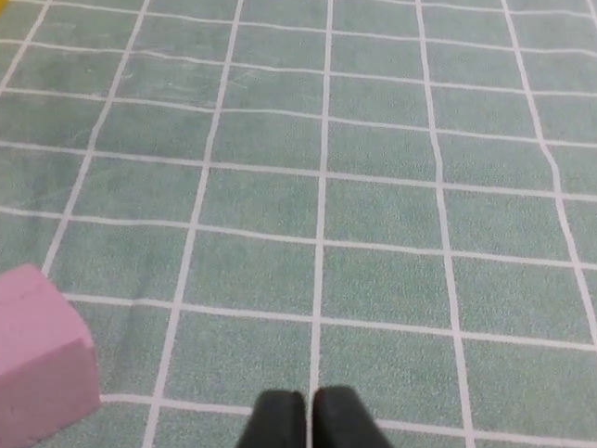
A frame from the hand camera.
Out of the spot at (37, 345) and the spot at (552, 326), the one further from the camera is the spot at (552, 326).
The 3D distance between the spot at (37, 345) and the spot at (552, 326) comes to 17.9 cm.
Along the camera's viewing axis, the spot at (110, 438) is 25.3 cm out.
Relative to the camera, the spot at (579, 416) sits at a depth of 27.5 cm.
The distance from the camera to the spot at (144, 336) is 28.4 cm.
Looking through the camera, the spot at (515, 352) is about 29.3 cm away.
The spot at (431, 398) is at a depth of 27.5 cm.
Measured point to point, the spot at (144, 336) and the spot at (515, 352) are 12.8 cm apart.
